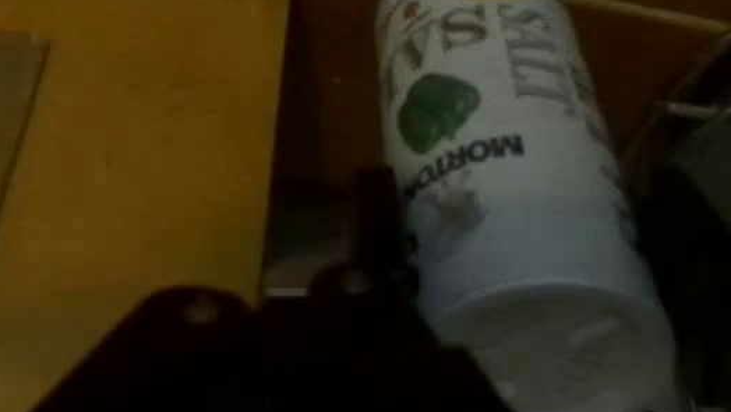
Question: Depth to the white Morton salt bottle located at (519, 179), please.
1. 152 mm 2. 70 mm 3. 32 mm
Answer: 1. 152 mm

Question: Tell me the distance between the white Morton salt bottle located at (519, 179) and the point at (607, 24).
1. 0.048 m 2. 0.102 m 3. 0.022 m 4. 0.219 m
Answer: 2. 0.102 m

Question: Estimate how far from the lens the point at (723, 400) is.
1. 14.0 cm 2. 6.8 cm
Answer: 1. 14.0 cm

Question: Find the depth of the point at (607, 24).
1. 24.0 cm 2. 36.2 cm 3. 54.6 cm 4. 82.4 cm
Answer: 1. 24.0 cm

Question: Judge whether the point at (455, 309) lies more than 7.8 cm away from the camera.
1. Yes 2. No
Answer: 1. Yes

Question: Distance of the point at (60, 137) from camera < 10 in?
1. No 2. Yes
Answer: 2. Yes

